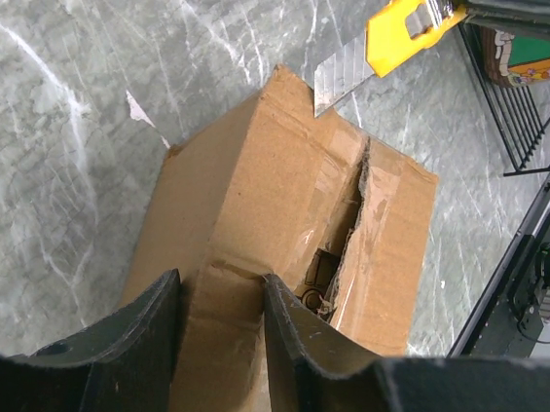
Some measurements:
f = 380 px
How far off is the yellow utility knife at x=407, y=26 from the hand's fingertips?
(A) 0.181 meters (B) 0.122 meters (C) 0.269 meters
(B)
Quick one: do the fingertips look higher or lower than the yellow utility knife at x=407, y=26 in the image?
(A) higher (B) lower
(B)
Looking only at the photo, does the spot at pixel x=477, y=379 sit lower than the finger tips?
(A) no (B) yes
(B)
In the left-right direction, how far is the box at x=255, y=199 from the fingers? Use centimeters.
Right 1.2 centimeters.
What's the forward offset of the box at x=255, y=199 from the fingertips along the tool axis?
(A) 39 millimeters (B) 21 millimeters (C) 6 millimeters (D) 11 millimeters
(B)
